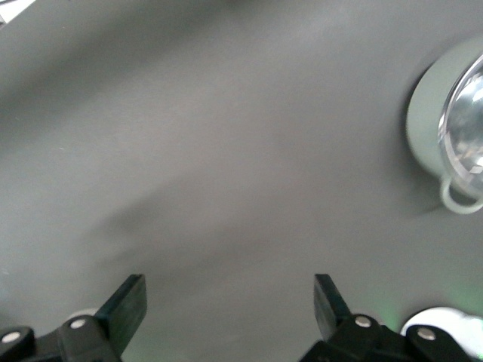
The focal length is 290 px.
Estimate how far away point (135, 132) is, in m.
0.593
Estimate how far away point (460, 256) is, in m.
0.601
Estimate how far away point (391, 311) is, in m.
0.657
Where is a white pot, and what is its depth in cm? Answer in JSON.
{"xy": [445, 112], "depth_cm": 40.0}
